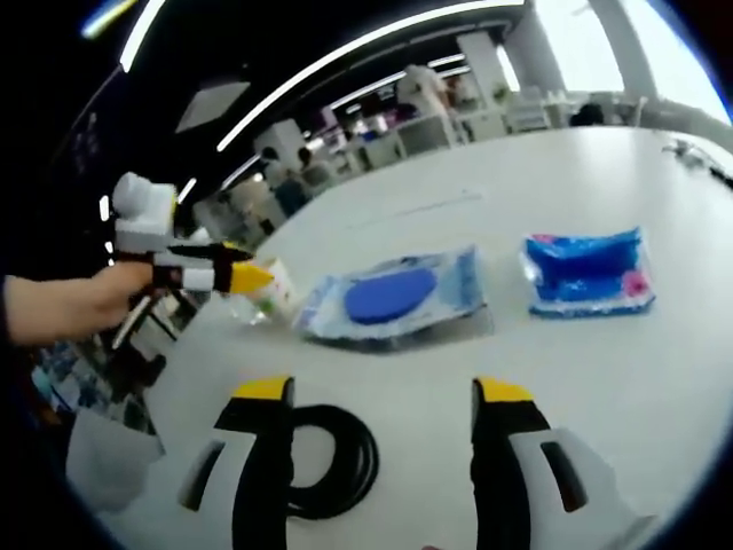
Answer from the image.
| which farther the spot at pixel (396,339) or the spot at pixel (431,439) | The spot at pixel (396,339) |
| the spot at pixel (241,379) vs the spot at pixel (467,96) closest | The spot at pixel (241,379) |
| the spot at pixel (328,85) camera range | 369.4 cm |
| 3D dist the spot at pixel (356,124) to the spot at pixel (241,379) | 401.5 cm |
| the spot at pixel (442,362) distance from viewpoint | 18.0 cm |
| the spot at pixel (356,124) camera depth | 336.1 cm |
